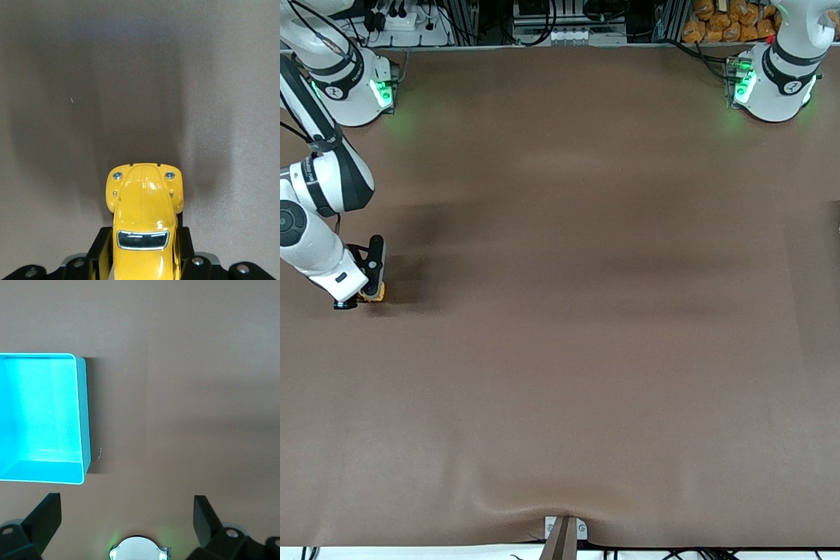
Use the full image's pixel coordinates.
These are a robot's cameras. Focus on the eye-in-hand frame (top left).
Q1. In terms of distance from the camera, by what margin does point (x=155, y=72) exceed the yellow beetle car near (x=144, y=217) in inches? Format: JSON
A1. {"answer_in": 1}

Q2. What's the depth to point (x=18, y=31) in inches? Format: JSON
A2. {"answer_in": 6}

Q3. What's the straight distance from the yellow beetle car near (x=144, y=217) over to point (x=187, y=156) in inches? Format: JSON
A3. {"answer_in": 2}

Q4. which one is more distant point (x=1, y=259) or point (x=12, y=50)
Format: JSON
A4. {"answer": "point (x=1, y=259)"}

Q5. What's the depth to point (x=76, y=100) in inches? Format: JSON
A5. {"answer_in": 6}

